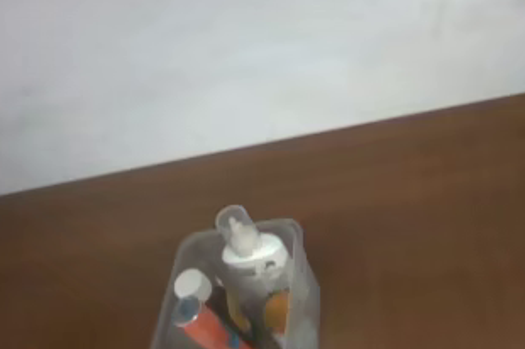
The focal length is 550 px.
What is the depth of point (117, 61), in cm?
69.0
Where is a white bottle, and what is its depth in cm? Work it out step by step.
Position in the image: (254, 251)
Edge pixels: (230, 267), (273, 234)
Size in the image = √((273 − 230)² + (267 − 234)²) = 54 px
Real size ≈ 5.3 cm
Distance = focal length × real size ÷ size in the image = 550 × 5.3 ÷ 54 = 54.0 cm
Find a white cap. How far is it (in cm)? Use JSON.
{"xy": [190, 283], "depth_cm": 50.3}
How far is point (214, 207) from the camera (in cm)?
73.0
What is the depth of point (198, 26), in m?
0.649
